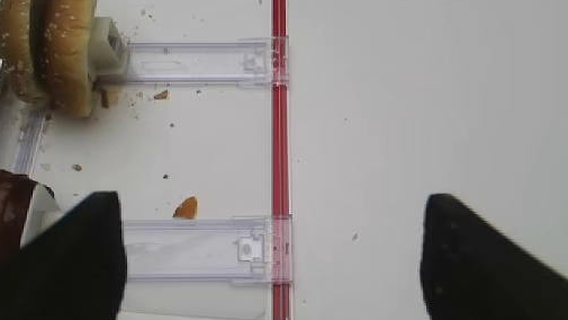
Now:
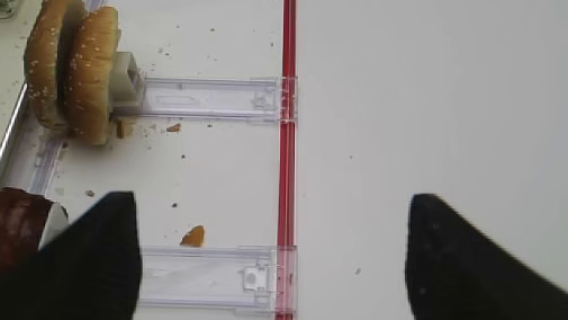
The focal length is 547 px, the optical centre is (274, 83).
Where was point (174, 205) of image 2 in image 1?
[166, 177]
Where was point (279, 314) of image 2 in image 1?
[276, 285]
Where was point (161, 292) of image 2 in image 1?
[155, 266]
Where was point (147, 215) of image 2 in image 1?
[138, 188]
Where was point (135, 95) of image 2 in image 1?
[118, 62]
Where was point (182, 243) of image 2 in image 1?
[175, 216]
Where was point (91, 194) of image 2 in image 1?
[78, 168]
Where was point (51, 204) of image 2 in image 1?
[34, 185]
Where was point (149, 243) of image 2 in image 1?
[140, 218]
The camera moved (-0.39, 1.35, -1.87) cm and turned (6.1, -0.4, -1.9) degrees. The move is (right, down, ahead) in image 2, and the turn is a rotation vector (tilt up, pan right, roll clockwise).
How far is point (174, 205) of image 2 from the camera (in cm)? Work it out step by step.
In image 1: (166, 177)
Lens distortion: small
With the camera's turn undone = (166, 177) rotated by (-6.1, 0.4, 1.9) degrees = (163, 234)
Disparity in y = 234 - 205 = 29 px
Pixels from centre = 234 - 83 = 151 px
Depth = (focal length * move down - pixels from centre * move ahead) / disparity = (547 * 1.35 - 151 * (-1.87)) / 29 = (738.45 - (-282.37)) / 29 = 1020.82 / 29 = 35.2 cm
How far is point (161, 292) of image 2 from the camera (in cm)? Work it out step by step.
In image 1: (155, 266)
Lens distortion: small
With the camera's turn undone = (155, 266) rotated by (-6.1, 0.4, 1.9) degrees = (147, 329)
Disparity in y = 329 - 292 = 37 px
Pixels from centre = 329 - 83 = 246 px
Depth = (focal length * move down - pixels from centre * move ahead) / disparity = (547 * 1.35 - 246 * (-1.87)) / 37 = (738.45 - (-460.02)) / 37 = 1198.47 / 37 = 32.4 cm
